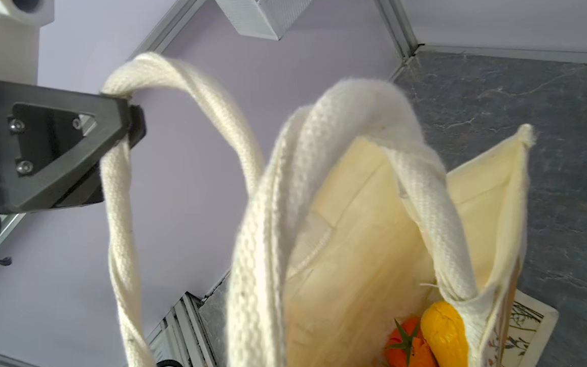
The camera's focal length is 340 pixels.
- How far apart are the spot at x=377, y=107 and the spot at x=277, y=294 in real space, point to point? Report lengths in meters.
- Looks like 0.057 meters.
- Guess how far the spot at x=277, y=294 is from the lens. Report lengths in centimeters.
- About 7.7 centimeters from the camera.
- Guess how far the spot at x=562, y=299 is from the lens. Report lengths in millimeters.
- Around 393 millimeters.
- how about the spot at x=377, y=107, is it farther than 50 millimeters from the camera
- Yes
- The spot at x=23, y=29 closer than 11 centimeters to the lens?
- No
